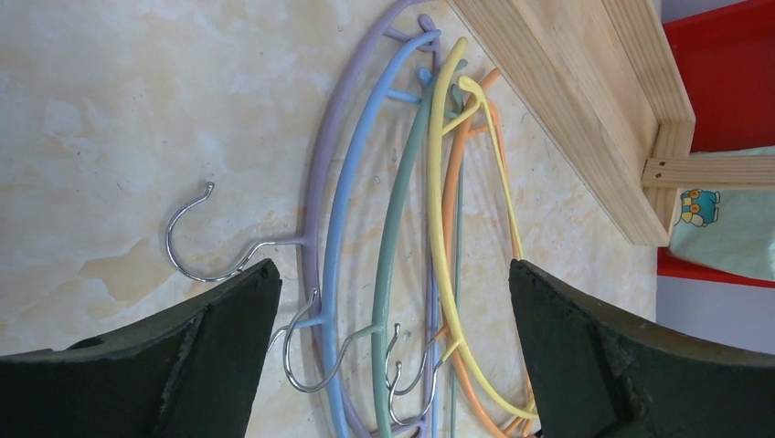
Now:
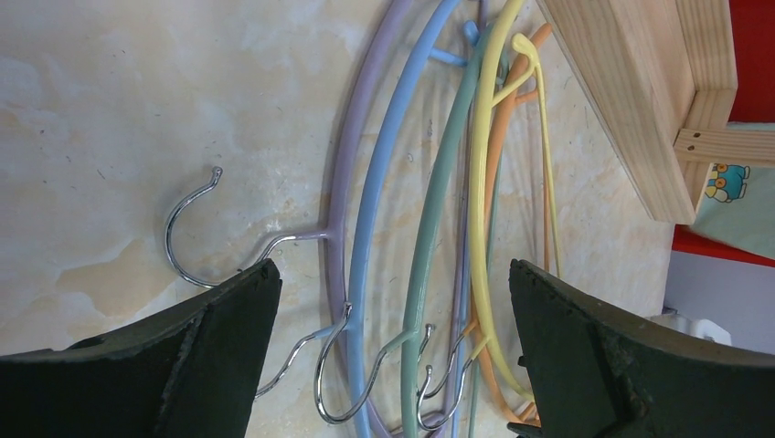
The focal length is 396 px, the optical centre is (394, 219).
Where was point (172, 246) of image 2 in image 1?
[173, 245]
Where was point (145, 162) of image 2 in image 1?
[154, 178]
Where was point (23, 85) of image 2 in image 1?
[68, 119]
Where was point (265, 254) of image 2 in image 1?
[248, 256]
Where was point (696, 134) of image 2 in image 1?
[662, 163]
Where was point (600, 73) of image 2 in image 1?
[551, 108]
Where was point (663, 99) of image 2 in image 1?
[624, 131]
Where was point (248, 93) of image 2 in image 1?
[236, 126]
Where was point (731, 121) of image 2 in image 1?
[696, 151]
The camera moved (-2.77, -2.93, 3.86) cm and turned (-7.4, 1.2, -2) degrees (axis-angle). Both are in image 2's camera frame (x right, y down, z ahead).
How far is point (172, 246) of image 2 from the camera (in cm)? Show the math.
In image 1: (173, 245)
Lens distortion: small
With the camera's turn undone = (173, 245) rotated by (7.4, -1.2, 2) degrees = (162, 186)
Shift in y = 186 - 246 = -60 px
Pixels from centre = 186 - 219 = -33 px
Depth = (focal length · move down - pixels from centre · move ahead) / shift = (396 · (-2.93) - (-33) · 3.86) / (-60) = (-1160.28 - (-127.38)) / (-60) = -1032.9 / (-60) = 17.2 cm
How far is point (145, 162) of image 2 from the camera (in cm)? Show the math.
In image 1: (154, 178)
Lens distortion: small
With the camera's turn undone = (154, 178) rotated by (7.4, -1.2, 2) degrees = (139, 115)
Shift in y = 115 - 162 = -47 px
Pixels from centre = 115 - 219 = -104 px
Depth = (focal length · move down - pixels from centre · move ahead) / shift = (396 · (-2.93) - (-104) · 3.86) / (-47) = (-1160.28 - (-401.44)) / (-47) = -758.84 / (-47) = 16.1 cm
